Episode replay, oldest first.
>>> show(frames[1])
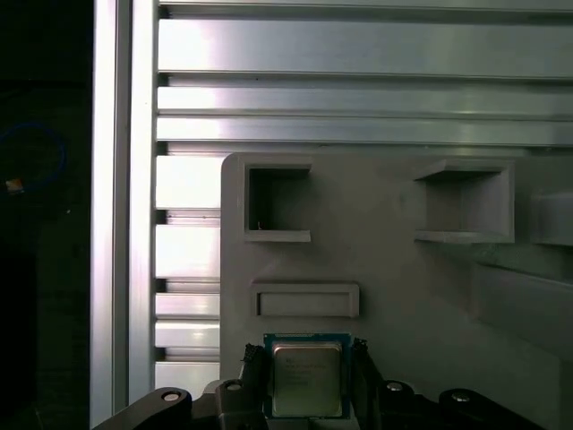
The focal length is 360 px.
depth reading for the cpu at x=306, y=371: 144 millimeters
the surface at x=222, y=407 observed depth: 95 millimeters
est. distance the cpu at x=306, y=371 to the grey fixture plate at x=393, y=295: 78 millimeters
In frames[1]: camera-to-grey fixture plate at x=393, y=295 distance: 199 millimeters
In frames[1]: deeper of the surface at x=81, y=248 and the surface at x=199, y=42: the surface at x=81, y=248
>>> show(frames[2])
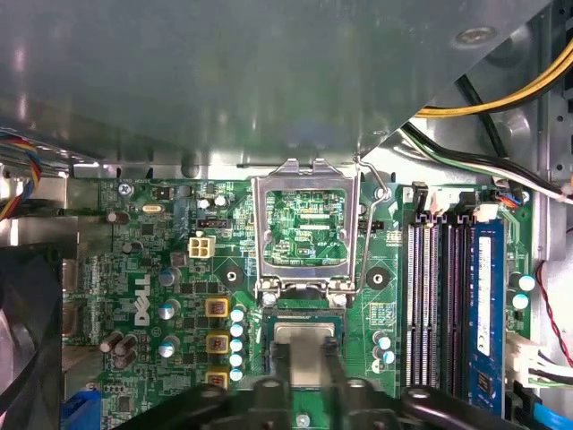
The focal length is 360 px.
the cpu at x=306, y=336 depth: 173 millimeters
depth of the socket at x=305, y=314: 174 millimeters
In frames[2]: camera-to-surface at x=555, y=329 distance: 188 millimeters
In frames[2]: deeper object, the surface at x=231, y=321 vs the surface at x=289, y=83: the surface at x=231, y=321
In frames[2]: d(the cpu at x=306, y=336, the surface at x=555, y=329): 135 millimeters
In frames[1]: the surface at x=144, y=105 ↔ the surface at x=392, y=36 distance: 150 millimeters
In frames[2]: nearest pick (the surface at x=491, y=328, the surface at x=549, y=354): the surface at x=491, y=328
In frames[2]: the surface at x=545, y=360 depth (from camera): 155 millimeters
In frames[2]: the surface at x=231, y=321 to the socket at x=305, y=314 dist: 38 millimeters
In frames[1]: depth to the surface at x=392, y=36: 205 millimeters
